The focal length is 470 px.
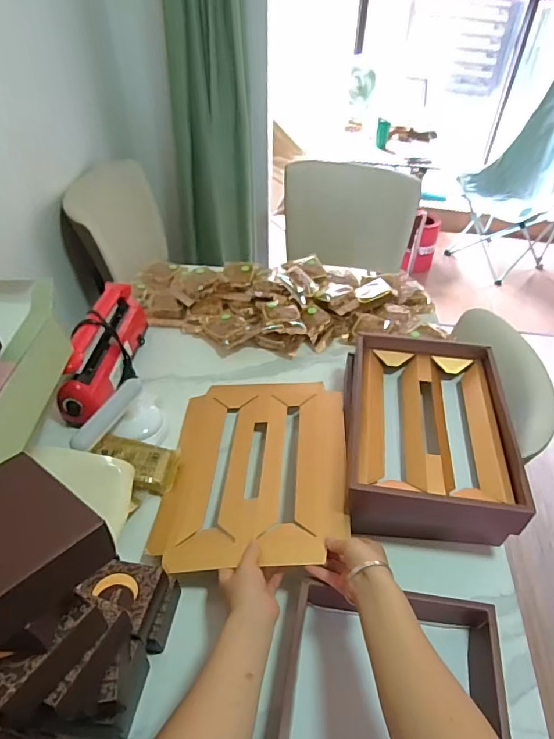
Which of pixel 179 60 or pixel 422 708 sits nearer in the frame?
pixel 422 708

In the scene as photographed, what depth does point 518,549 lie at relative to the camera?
4.563ft

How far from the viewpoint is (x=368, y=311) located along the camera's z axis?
111.0cm

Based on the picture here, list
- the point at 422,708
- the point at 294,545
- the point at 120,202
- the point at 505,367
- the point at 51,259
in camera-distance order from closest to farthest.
the point at 422,708 → the point at 294,545 → the point at 505,367 → the point at 51,259 → the point at 120,202

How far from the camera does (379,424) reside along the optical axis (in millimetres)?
731

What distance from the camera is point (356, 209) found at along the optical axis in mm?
1655

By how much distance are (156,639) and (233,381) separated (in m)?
0.534

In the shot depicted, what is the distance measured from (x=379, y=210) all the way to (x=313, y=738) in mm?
1529

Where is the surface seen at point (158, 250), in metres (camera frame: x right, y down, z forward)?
(-0.366, -0.345, 1.665)

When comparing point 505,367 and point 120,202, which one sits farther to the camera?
point 120,202

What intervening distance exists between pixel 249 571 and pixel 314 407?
1.190ft

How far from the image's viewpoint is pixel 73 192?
1.445 m

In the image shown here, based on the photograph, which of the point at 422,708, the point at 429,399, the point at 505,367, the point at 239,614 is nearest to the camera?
the point at 422,708

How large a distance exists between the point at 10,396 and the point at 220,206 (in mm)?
1335

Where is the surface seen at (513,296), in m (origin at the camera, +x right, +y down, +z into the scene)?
(1.317, -0.370, 2.632)

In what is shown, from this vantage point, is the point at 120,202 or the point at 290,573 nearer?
the point at 290,573

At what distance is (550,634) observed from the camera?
3.825 feet

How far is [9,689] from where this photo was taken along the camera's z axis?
0.286 m

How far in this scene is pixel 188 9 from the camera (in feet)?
5.118

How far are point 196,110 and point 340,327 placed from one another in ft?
3.220

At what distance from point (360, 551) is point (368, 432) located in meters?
0.231

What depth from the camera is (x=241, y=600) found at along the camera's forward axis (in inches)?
19.49

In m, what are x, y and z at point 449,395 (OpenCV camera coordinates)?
(0.319, 0.054, 0.839)
